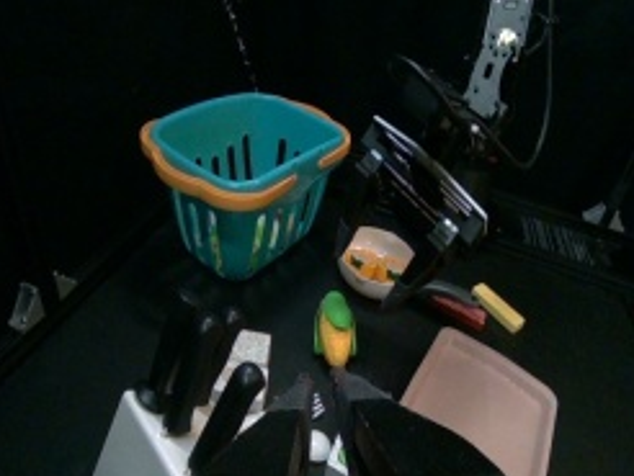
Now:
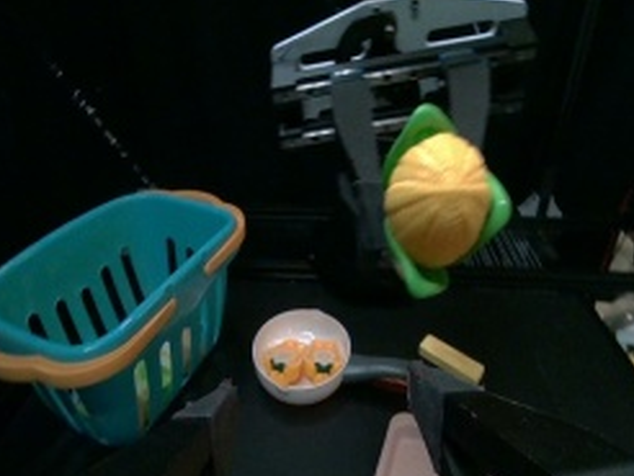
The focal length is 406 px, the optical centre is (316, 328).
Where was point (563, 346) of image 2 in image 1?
[597, 329]
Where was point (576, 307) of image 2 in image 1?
[616, 305]
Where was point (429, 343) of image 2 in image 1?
[481, 289]
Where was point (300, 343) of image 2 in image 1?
[374, 255]
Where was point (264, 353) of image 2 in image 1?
[346, 251]
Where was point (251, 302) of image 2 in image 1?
[335, 215]
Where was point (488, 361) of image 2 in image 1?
[529, 317]
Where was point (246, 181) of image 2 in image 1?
[344, 115]
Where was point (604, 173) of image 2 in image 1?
out of view
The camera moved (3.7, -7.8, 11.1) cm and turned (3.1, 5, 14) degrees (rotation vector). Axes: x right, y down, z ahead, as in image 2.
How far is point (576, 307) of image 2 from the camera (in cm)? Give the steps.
Same point in image 1: (616, 305)
Lens distortion: small
Corrected for the turn = (616, 305) rotated by (-3.1, -5, -14) degrees = (552, 264)
Shift in y = 264 - 307 = -43 px
Pixels from centre = 264 - 328 = -64 px
Depth = (focal length * move down - pixels from centre * move ahead) / shift = (406 * (-7.8) - (-64) * 11.1) / (-43) = (-3166.8 - (-710.4)) / (-43) = -2456.4 / (-43) = 57.1 cm
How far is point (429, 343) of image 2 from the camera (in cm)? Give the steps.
Same point in image 1: (481, 289)
Lens distortion: small, but non-square pixels can throw off triangulation
Depth ~ 51.8 cm
